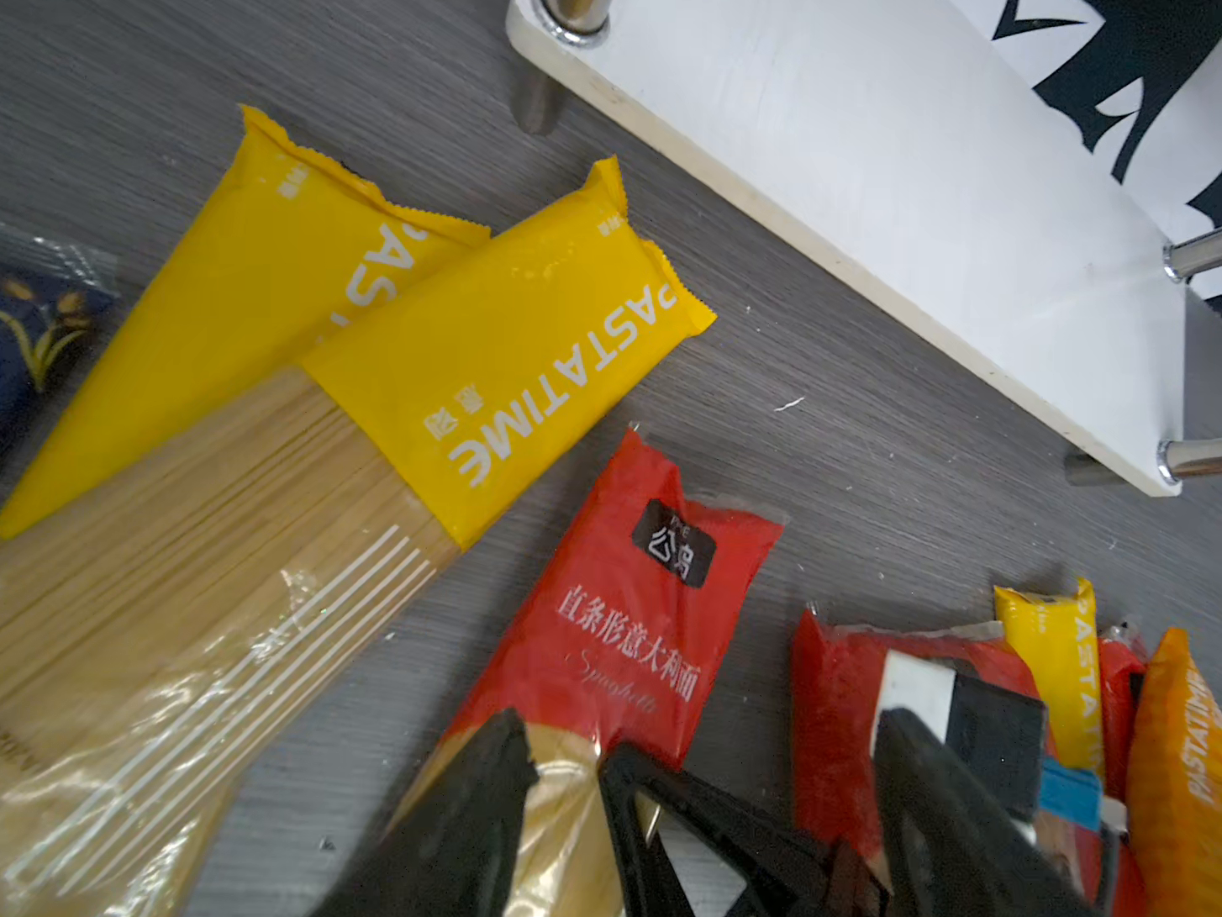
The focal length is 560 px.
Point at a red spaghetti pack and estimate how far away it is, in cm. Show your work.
Pixel: (605, 664)
Endpoints: (498, 648), (682, 759)
Size in pixels = sqrt((682 - 498)**2 + (759 - 648)**2) = 215 px
Actual size ~ 8.0 cm
Distance from the camera = focal length * actual size / size in pixels = 560 * 8.0 / 215 = 20.8 cm
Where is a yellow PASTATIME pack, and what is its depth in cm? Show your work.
Pixel: (476, 376)
Endpoints: (384, 454), (635, 234)
Size in pixels = sqrt((635 - 384)**2 + (454 - 234)**2) = 334 px
Actual size ~ 13.5 cm
Distance from the camera = focal length * actual size / size in pixels = 560 * 13.5 / 334 = 22.6 cm
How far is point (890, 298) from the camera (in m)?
0.29
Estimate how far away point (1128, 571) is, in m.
0.47
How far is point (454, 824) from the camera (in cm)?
6.9
